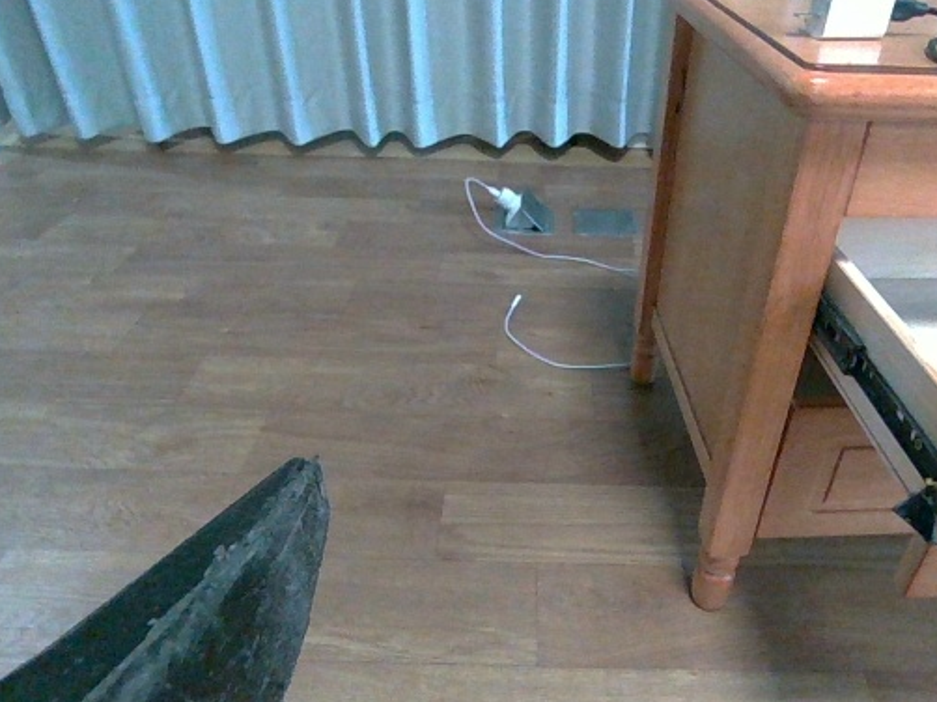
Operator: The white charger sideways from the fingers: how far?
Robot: 0.18 metres to the right
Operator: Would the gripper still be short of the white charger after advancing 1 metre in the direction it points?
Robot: no
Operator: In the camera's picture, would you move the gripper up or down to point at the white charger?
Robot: up
